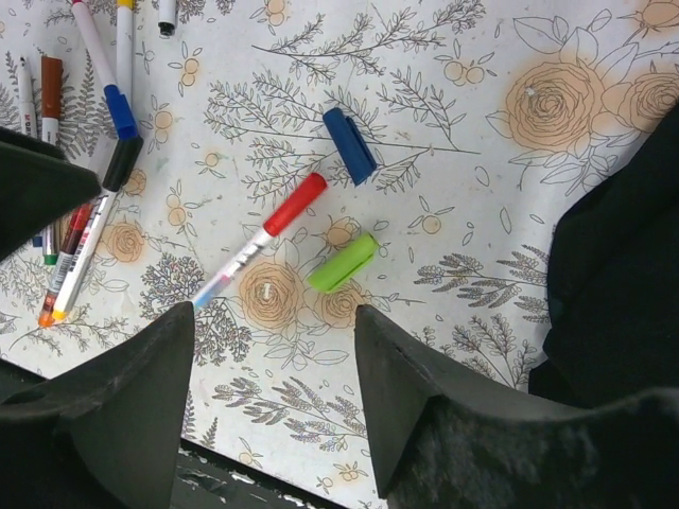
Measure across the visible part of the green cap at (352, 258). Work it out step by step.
Real span ≈ 4.1 cm
Opposite edges: (315, 288), (376, 241)
Span in pixels = √((376 − 315)² + (288 − 241)²) = 77 px
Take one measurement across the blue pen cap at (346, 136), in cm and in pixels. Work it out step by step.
Real span ≈ 4.0 cm
Opposite edges: (333, 109), (367, 177)
Span in pixels = √((367 − 333)² + (177 − 109)²) = 76 px
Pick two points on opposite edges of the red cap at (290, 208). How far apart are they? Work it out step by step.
Real span ≈ 4.1 cm
Opposite edges: (268, 231), (322, 177)
Span in pixels = √((322 − 268)² + (231 − 177)²) = 76 px
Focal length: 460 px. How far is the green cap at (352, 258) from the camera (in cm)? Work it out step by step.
Depth = focal length × real span / span in pixels = 460 × 4.1 / 77 = 24.5 cm
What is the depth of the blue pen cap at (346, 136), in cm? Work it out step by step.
Depth = focal length × real span / span in pixels = 460 × 4.0 / 76 = 24.2 cm
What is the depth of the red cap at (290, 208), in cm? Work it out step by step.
Depth = focal length × real span / span in pixels = 460 × 4.1 / 76 = 24.8 cm
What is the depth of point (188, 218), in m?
0.28
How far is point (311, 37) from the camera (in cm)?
25.1
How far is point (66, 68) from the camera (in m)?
0.31
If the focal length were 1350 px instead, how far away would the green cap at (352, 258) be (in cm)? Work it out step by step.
Depth = focal length × real span / span in pixels = 1350 × 4.1 / 77 = 71.9 cm
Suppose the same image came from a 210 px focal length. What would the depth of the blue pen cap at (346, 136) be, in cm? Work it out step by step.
Depth = focal length × real span / span in pixels = 210 × 4.0 / 76 = 11.1 cm
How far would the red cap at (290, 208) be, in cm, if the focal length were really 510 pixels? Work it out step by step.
Depth = focal length × real span / span in pixels = 510 × 4.1 / 76 = 27.5 cm
